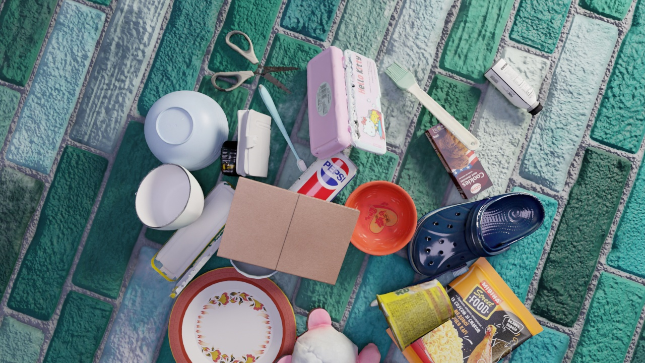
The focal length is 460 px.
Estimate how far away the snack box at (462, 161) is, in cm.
82.5
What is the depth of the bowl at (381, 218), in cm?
81.9
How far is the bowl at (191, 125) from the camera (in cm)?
81.7
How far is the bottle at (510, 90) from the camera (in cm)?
82.1
